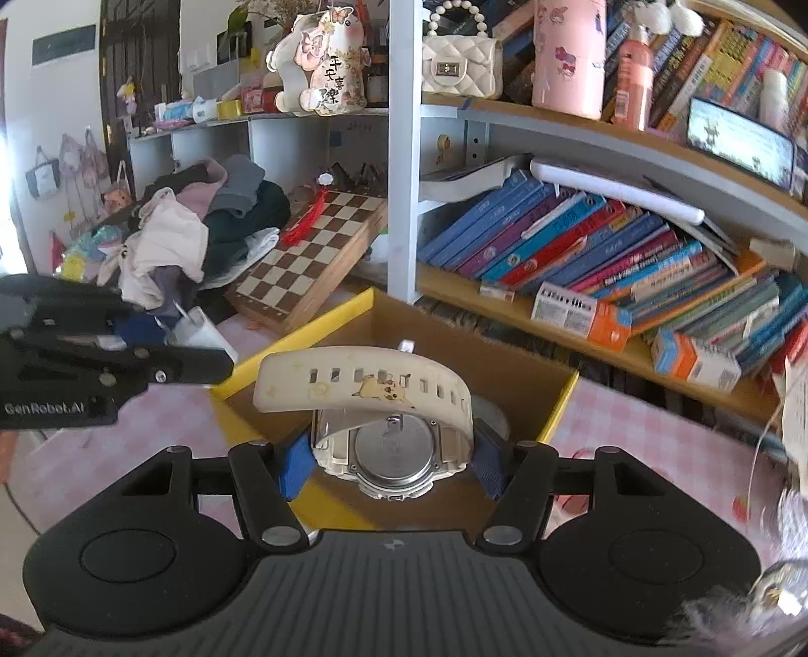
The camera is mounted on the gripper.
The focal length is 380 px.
How wide is the white wristwatch, so I know how far to open the claw (m)? Number only. 0.064
I need to know which is nearer the camera, the chessboard or the white wristwatch. white wristwatch
Depth to the cardboard box at pixel <531, 388>, please. (in m) Number only. 0.335
